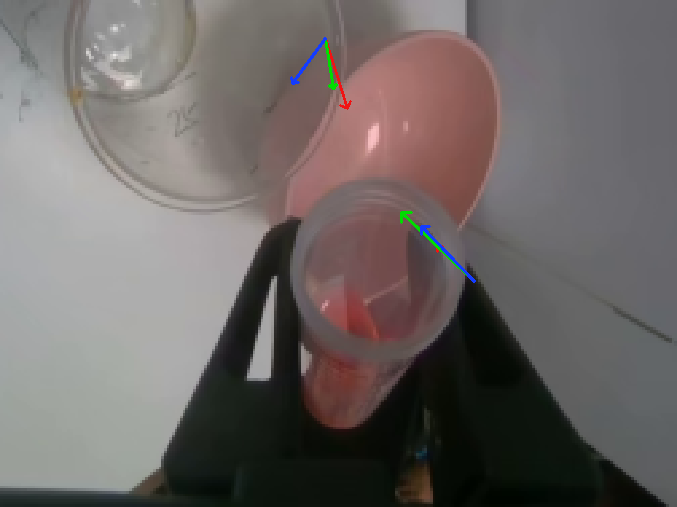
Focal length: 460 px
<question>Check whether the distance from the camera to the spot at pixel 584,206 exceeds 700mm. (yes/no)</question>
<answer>no</answer>
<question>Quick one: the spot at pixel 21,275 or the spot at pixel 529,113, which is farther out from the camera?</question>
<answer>Out of the spot at pixel 529,113 and the spot at pixel 21,275, the one further from the camera is the spot at pixel 529,113.</answer>
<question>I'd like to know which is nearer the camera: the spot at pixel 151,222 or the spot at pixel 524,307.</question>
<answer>Out of the spot at pixel 151,222 and the spot at pixel 524,307, closest to the camera is the spot at pixel 151,222.</answer>
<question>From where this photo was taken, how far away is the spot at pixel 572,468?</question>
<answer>The distance from the camera to the spot at pixel 572,468 is 66mm.</answer>
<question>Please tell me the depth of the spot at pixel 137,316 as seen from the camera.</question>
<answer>The camera depth at the spot at pixel 137,316 is 269mm.</answer>
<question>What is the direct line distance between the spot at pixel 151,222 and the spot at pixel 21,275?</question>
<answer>The direct distance between the spot at pixel 151,222 and the spot at pixel 21,275 works out to 67mm.</answer>
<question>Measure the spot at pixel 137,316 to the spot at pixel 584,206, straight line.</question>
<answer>distance from the spot at pixel 137,316 to the spot at pixel 584,206 is roughly 317mm</answer>
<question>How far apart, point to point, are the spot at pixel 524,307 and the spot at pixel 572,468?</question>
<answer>The spot at pixel 572,468 lies at a distance from the spot at pixel 524,307 of about 453mm.</answer>
